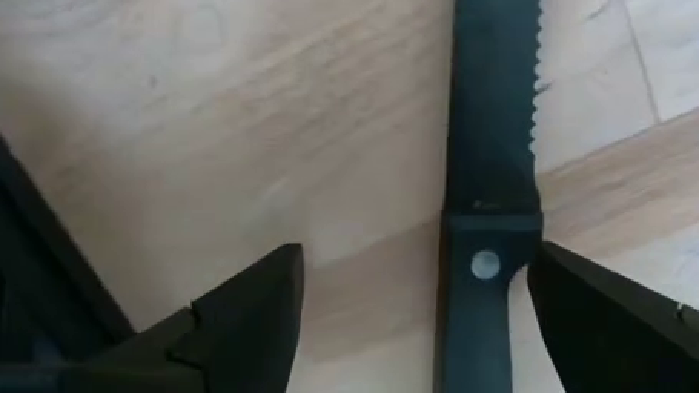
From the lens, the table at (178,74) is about 9.2 cm away.
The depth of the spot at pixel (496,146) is 8.9 cm.
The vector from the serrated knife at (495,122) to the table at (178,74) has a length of 5.9 cm.
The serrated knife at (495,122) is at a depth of 8.8 cm.
